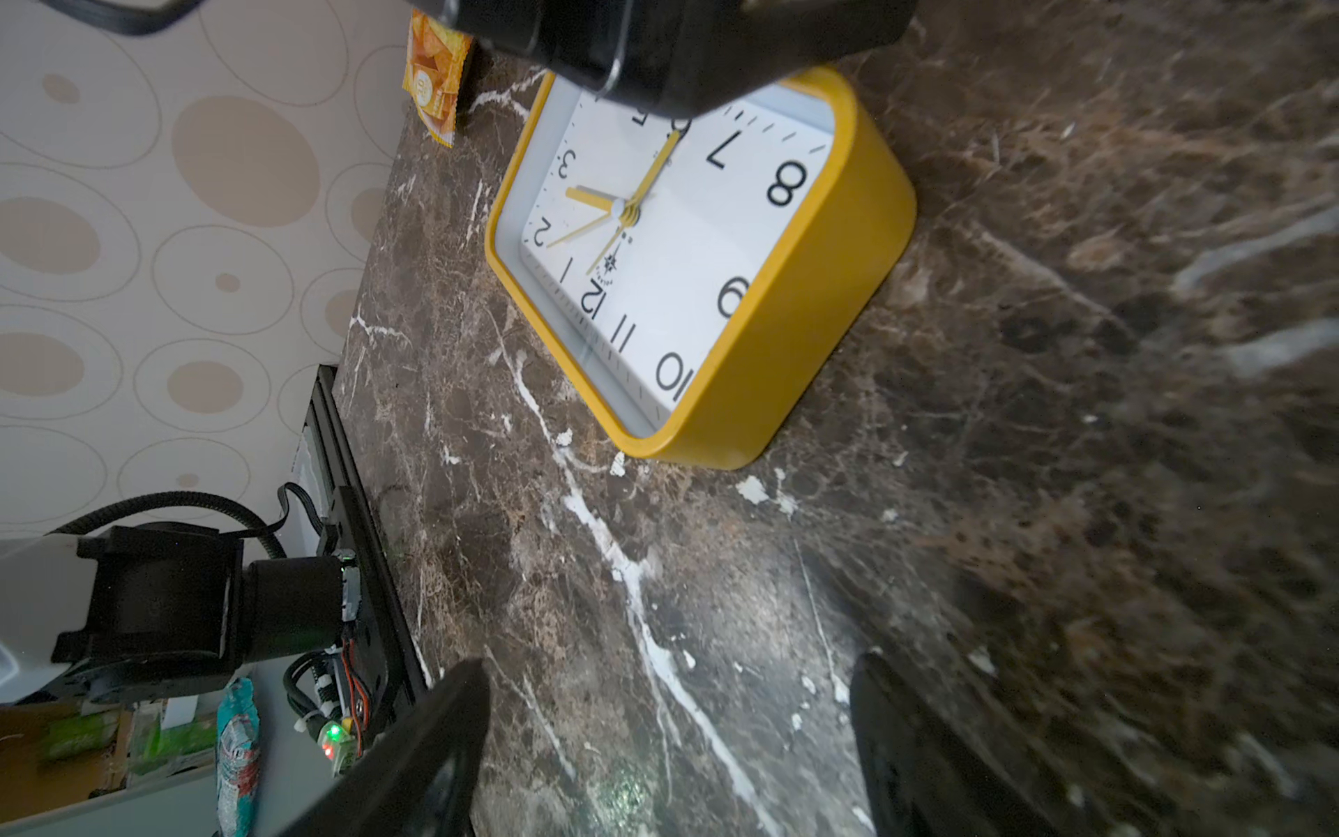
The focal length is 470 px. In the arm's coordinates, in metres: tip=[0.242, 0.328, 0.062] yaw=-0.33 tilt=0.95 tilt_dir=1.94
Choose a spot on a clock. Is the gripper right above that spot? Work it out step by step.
Clock: at (694, 248)
Where the gripper would land: (792, 637)
Offset right in the image ≈ -0.018 m
Offset up in the image ≈ 0.110 m
Image right, in the arm's axes = (cos(yaw), sin(yaw)) = (cos(-0.33), sin(-0.33)) = (0.946, -0.324)
Image up, in the arm's axes = (-sin(yaw), cos(yaw)) = (0.324, 0.946)
Move = offset right × image right + offset up × image up = -0.018 × (0.946, -0.324) + 0.110 × (0.324, 0.946) = (0.019, 0.110) m
New position = tip + move = (0.242, 0.328) + (0.019, 0.110) = (0.261, 0.438) m
Length of the move = √(0.019² + 0.110²) = 0.112 m
Lined up (within 0.02 m)? 0.112 ≥ 0.02, so no
